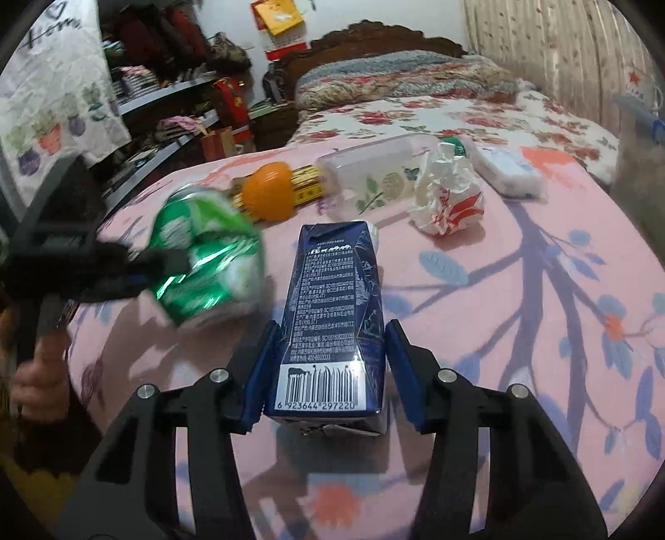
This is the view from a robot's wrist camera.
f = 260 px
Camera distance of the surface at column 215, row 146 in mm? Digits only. 1459
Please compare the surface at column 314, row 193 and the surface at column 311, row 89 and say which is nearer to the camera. surface at column 314, row 193
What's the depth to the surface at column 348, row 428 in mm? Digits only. 92
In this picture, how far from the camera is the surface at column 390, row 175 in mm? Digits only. 219
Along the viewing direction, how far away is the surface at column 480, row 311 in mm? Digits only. 152
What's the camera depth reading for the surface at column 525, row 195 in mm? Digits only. 230
